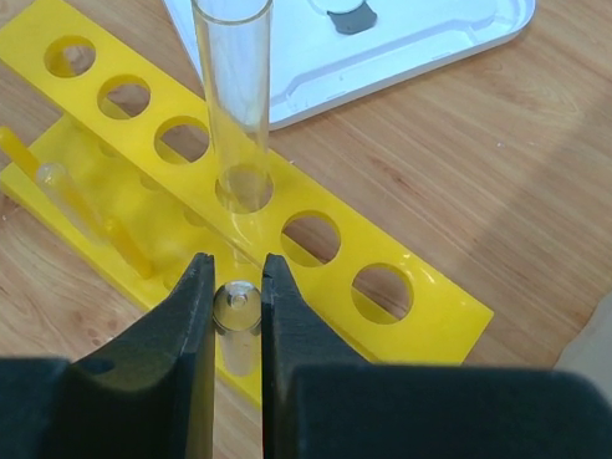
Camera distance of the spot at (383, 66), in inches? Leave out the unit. 12.7
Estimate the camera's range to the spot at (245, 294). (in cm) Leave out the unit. 12.6
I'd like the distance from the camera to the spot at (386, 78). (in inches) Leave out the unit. 12.3
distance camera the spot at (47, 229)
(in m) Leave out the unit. 0.281
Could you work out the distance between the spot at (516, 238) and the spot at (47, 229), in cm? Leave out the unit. 25.6
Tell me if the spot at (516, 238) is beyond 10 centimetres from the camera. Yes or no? yes
